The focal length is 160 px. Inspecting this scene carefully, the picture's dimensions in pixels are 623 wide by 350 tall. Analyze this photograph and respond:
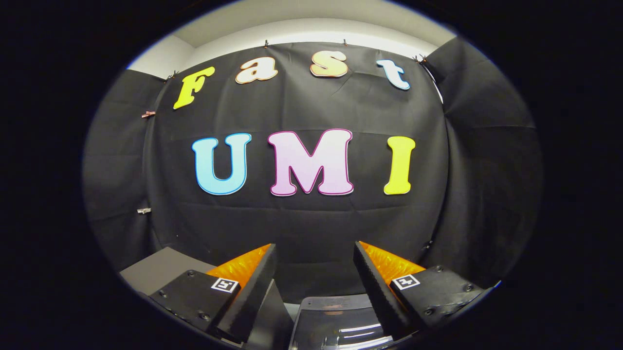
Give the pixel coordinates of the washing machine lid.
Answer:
[336,323]

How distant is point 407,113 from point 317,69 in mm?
367

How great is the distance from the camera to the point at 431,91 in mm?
462

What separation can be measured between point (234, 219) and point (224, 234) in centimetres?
8.7

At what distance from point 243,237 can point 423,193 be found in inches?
27.30

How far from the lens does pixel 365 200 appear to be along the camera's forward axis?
1.673 feet

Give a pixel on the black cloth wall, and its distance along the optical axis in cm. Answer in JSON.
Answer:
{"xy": [311, 228], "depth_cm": 50.8}

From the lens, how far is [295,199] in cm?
49.1

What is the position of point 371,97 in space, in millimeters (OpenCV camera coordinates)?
(184, -324, 448)

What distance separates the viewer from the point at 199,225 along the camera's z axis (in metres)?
0.47

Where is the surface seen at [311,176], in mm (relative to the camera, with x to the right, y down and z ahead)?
(-16, -16, 478)

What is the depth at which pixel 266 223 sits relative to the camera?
49.6 centimetres

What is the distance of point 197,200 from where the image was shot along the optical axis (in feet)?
1.49

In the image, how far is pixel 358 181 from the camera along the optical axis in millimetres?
497

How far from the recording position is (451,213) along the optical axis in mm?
491

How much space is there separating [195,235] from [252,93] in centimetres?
64.6
